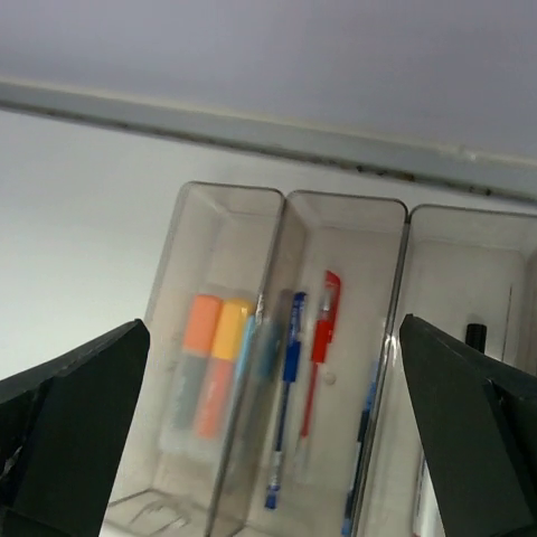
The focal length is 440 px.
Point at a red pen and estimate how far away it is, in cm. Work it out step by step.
Location: (332, 282)
Edge pixels: (298, 471), (334, 274)
Size in the image = sqrt((334 - 298)^2 + (471 - 274)^2) = 200 px
Actual size ≈ 13.8 cm
Distance = focal length * actual size / size in the image = 440 * 13.8 / 200 = 30.4 cm
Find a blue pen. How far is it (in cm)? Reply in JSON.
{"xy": [300, 299], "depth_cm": 32.3}
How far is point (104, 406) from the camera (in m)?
0.114
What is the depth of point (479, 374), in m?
0.092
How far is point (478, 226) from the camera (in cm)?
27.1
